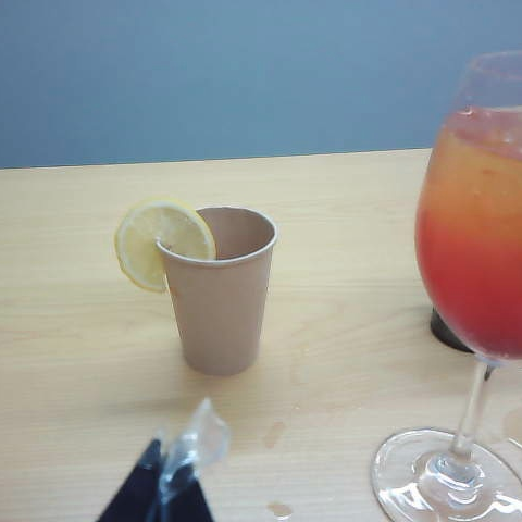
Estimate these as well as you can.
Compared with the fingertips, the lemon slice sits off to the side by 1 inch left.
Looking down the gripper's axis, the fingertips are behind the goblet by 3 inches.
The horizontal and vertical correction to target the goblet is 4 inches right and 0 inches up.
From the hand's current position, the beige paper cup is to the right.
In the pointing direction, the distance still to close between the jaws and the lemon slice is 8 inches.
